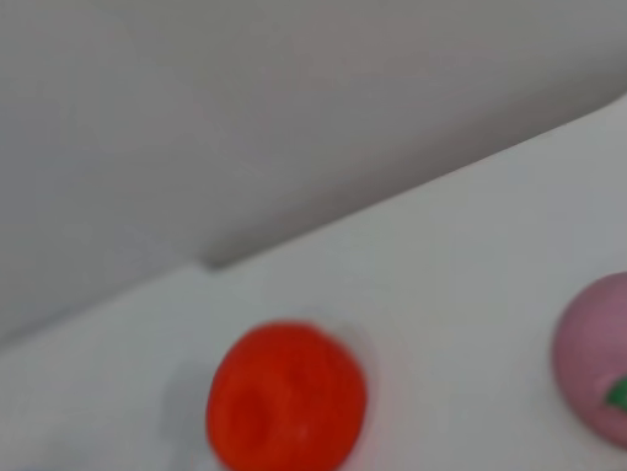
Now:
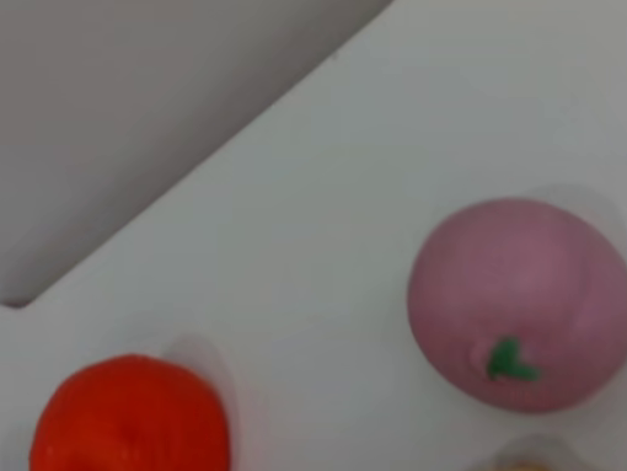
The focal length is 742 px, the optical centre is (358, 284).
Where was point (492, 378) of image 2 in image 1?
[606, 406]
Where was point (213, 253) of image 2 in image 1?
[388, 265]
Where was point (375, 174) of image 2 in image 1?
[546, 233]
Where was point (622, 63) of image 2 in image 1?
out of view
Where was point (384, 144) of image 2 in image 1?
[560, 211]
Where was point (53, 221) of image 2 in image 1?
[262, 208]
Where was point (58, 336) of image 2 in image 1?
[239, 300]
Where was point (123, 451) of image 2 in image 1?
[287, 393]
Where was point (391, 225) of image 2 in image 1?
[549, 277]
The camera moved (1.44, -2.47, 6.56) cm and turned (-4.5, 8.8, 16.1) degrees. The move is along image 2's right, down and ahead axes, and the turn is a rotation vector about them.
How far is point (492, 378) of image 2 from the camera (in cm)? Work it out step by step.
Match in image 1: (606, 406)
Lens distortion: small
Corrected for the turn = (606, 406) rotated by (4.5, -8.8, -16.1) degrees = (499, 289)
Parallax in y = 289 - 378 = -89 px
Pixels from centre = 289 - 284 = 5 px
Depth = (focal length · move down - pixels from centre · move ahead) / parallax = (742 · (-2.47) - 5 · 6.56) / (-89) = (-1832.74 - 32.8) / (-89) = -1865.54 / (-89) = 21.0 cm
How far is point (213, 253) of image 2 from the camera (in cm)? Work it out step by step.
Match in image 1: (388, 265)
Lens distortion: small
Corrected for the turn = (388, 265) rotated by (4.5, -8.8, -16.1) degrees = (260, 215)
Parallax in x = 260 - 213 = 47 px
Pixels from centre = 260 - 358 = -98 px
Depth = (focal length · move right - pixels from centre · move ahead) / parallax = (742 · 1.44 - (-98) · 6.56) / 47 = (1068.48 - (-642.88)) / 47 = 1711.36 / 47 = 36.4 cm
